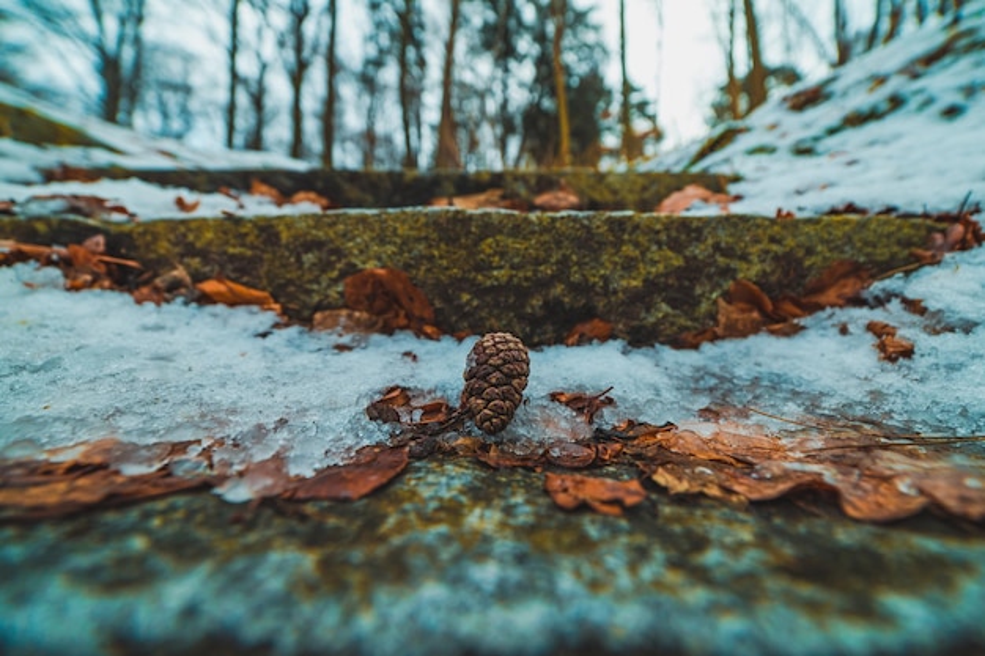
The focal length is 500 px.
Input: What depth does the camera see the brown leaf at (353, 475) at?
[a] 24.8 centimeters
[b] 60.1 centimeters
[c] 15.9 centimeters
[d] 38.6 centimeters
Output: [a] 24.8 centimeters
Input: Length of the pine cone at (494, 381)?
[a] 1.5 centimeters
[b] 0.7 centimeters
[c] 6.6 centimeters
[d] 3.1 centimeters
Output: [c] 6.6 centimeters
Input: Edge to edge, how wide is the pine cone at (494, 381)?
[a] 4.1 centimeters
[b] 7.4 centimeters
Output: [a] 4.1 centimeters
Input: What's the camera depth reading for the orange leaf at (593, 493)?
[a] 81.3 centimeters
[b] 23.8 centimeters
[c] 12.9 centimeters
[d] 44.0 centimeters
Output: [b] 23.8 centimeters
